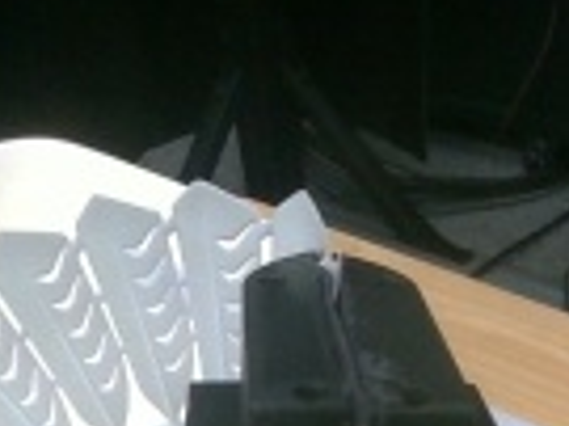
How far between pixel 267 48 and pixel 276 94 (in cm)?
8.2

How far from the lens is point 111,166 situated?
330 millimetres

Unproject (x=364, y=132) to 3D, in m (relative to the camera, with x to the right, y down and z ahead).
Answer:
(0.138, -0.139, 1.646)

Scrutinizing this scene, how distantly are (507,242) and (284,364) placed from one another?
4.907 feet

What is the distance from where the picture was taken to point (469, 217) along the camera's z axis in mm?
1609

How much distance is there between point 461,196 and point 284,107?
347mm

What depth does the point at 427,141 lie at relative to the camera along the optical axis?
161.8 cm

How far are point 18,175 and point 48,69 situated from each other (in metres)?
1.12

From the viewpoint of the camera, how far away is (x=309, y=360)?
0.286ft

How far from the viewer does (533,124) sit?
155.0 centimetres

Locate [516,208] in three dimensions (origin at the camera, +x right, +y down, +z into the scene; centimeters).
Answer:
(39.5, -0.5, 160.8)

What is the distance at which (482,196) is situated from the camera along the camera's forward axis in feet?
5.33

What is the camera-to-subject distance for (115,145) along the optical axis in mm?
1562

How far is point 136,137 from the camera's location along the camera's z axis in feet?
5.22

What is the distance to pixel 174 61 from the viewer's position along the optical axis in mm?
1591

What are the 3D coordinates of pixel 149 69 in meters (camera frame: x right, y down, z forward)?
(-0.229, -0.239, 1.556)
